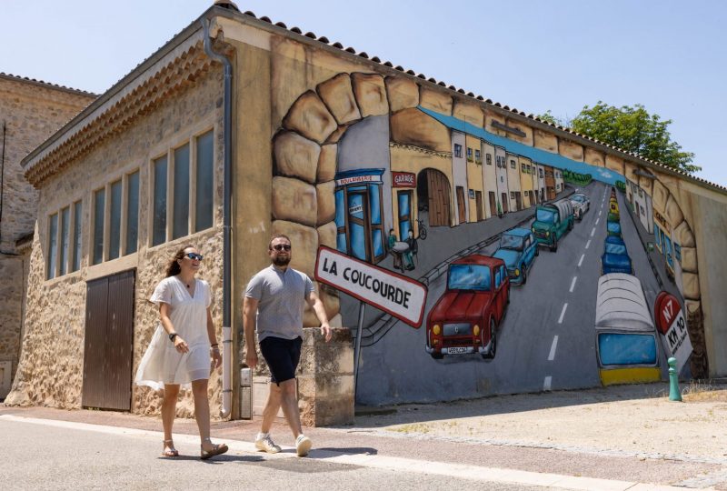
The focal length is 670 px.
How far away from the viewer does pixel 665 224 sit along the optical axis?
18.8m

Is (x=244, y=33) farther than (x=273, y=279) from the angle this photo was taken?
Yes

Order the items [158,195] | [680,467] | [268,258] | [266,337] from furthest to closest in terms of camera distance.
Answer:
[158,195]
[268,258]
[266,337]
[680,467]

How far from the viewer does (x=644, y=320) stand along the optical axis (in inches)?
667

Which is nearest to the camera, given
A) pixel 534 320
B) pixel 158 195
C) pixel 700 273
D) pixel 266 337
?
pixel 266 337

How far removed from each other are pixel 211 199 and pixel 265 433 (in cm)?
537

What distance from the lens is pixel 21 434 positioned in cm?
762

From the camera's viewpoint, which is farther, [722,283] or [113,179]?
[722,283]

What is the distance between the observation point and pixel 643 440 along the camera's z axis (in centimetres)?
638

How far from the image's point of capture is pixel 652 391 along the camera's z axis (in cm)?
1357

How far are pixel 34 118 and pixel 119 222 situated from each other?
9706 millimetres

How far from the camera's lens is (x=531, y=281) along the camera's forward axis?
13945mm

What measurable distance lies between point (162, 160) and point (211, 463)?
770 cm

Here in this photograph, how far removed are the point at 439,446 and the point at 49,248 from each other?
12.7m

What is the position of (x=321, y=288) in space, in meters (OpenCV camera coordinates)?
(-0.64, 0.66, 10.25)

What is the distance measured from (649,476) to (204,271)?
23.2ft

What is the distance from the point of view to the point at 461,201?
1291 centimetres

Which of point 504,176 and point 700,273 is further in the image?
point 700,273

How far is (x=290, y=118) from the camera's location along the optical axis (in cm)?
1028

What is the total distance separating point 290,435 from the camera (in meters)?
6.73

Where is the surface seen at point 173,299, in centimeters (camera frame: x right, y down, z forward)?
(-152, 43, 539)

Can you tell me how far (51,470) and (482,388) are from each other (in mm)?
8724

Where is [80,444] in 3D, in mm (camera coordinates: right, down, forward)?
(-2664, 1869, 6344)
